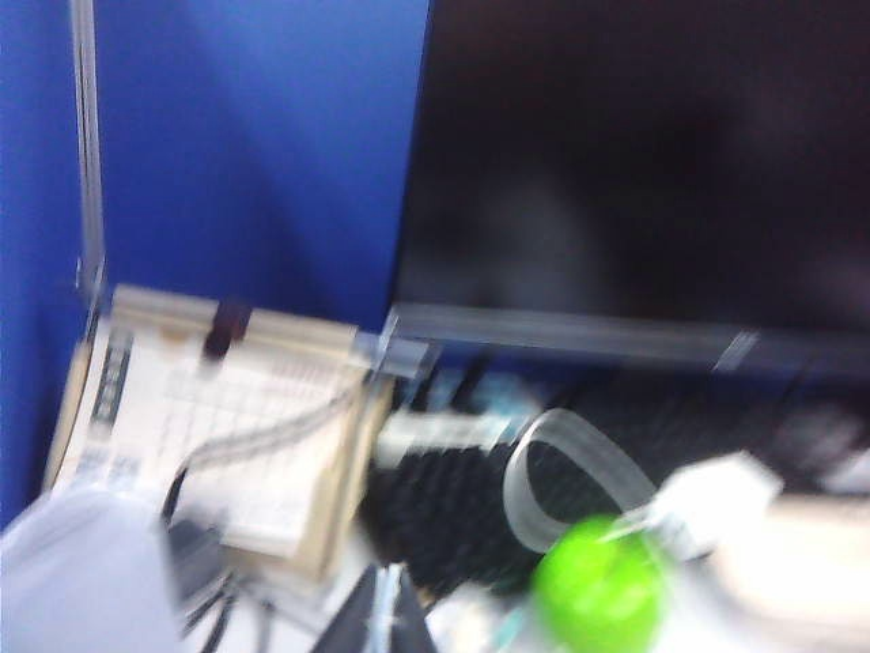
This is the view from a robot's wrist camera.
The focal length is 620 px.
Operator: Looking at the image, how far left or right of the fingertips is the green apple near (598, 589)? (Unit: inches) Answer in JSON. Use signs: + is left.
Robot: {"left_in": -3.8}
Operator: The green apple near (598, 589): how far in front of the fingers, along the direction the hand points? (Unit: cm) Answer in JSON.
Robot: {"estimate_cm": 18.0}
